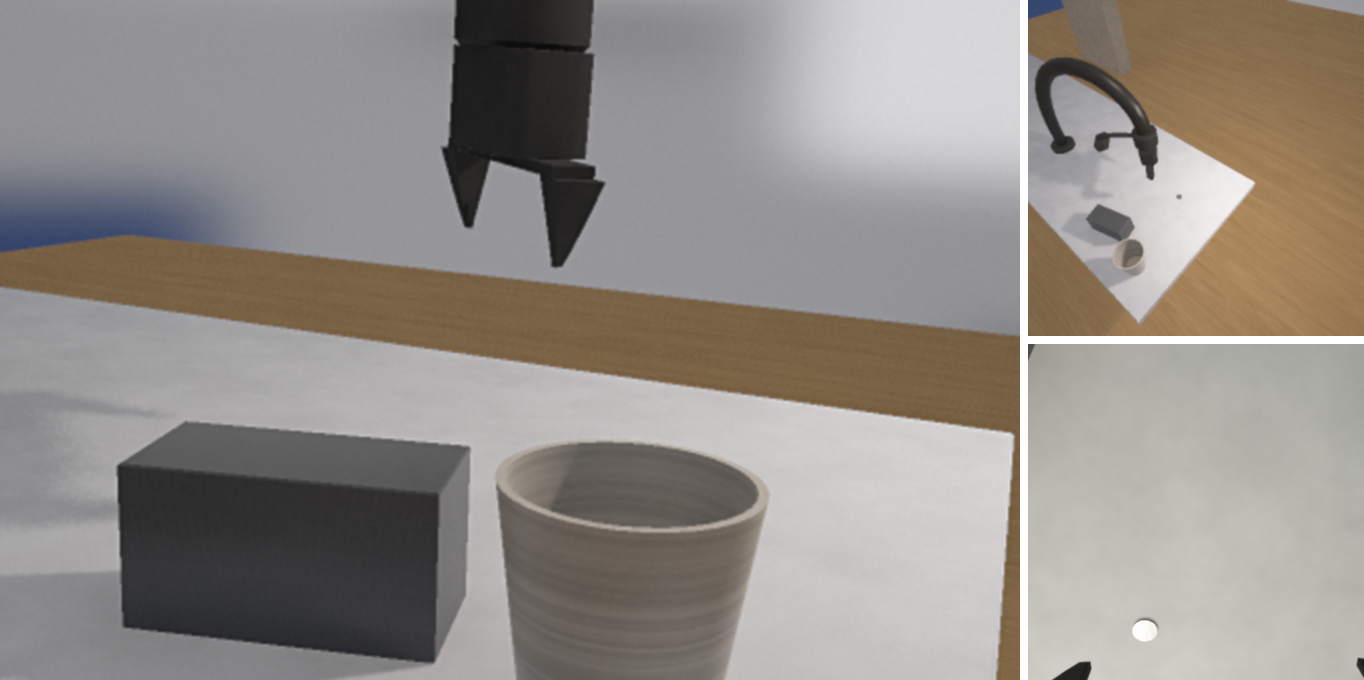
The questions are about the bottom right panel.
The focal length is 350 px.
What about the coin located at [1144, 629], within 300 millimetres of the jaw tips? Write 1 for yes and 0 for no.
1
